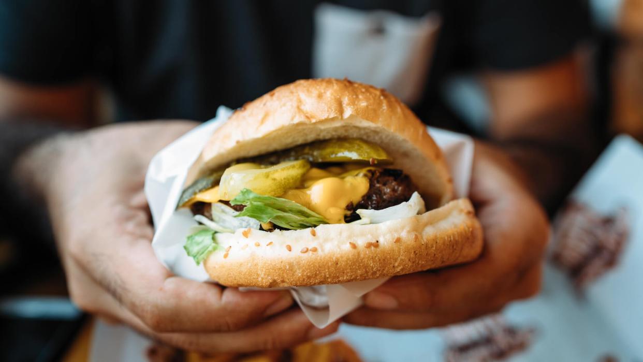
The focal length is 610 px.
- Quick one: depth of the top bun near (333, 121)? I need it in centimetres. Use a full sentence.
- The estimated depth of the top bun near (333, 121) from the camera is 23.9 cm.
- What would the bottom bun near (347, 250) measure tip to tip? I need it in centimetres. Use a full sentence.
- Tip to tip, the bottom bun near (347, 250) measures about 10.5 cm.
